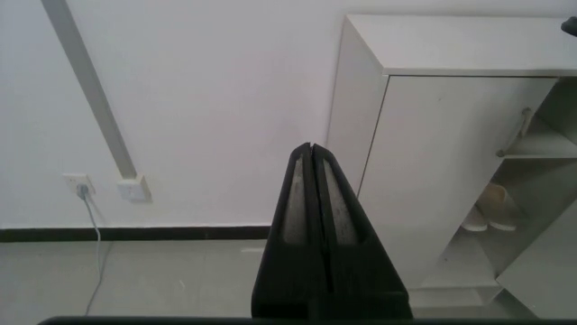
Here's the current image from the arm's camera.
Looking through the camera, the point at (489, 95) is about 44.2 cm away.
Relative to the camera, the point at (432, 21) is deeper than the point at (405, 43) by 11.1 cm.
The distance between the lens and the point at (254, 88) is 73.1 cm.
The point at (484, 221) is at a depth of 75.2 cm.
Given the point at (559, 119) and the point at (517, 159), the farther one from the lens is the point at (517, 159).
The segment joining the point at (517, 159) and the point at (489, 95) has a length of 50.7 cm.
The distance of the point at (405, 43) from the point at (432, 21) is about 17.5 cm.
